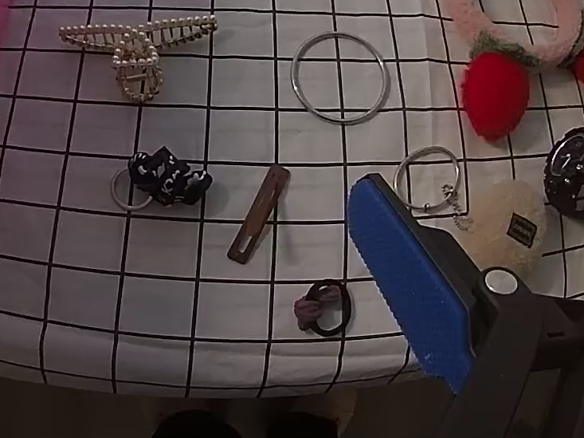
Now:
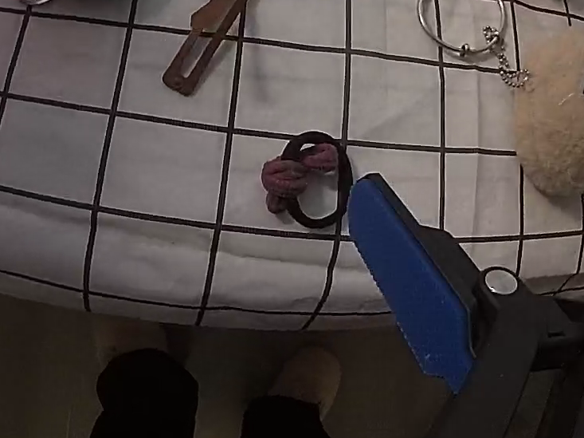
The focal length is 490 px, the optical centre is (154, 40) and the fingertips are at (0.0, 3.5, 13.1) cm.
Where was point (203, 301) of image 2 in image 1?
[262, 385]
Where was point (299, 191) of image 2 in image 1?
[317, 317]
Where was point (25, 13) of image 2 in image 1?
[127, 216]
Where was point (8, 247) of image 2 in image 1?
[134, 367]
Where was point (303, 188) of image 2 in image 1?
[320, 314]
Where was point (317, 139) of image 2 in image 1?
[328, 283]
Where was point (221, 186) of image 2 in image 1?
[269, 317]
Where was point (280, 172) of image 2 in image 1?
[306, 307]
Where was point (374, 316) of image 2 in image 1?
[372, 379]
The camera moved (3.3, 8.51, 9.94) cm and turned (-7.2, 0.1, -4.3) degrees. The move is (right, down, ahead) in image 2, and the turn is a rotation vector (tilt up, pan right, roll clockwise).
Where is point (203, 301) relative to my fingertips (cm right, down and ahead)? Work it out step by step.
Same point in image 1: (262, 385)
Lens distortion: too large to triangulate
Depth by eye: about 17.0 cm
Right of the camera: about 1.9 cm
Down from the camera: about 10.1 cm
Offset = (right, down, depth) - fingertips = (1.9, 10.1, 17.0) - (0.0, 3.5, 13.1) = (1.9, 6.6, 3.9) cm
Would closing now pinch that exact spot? no
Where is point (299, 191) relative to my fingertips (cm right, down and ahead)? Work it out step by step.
Same point in image 1: (317, 317)
Lens distortion: too large to triangulate
Depth by eye: about 16.9 cm
Right of the camera: about 5.3 cm
Down from the camera: about 5.6 cm
Offset = (right, down, depth) - fingertips = (5.3, 5.6, 16.9) - (0.0, 3.5, 13.1) = (5.3, 2.1, 3.8) cm
Would closing now pinch that exact spot? no
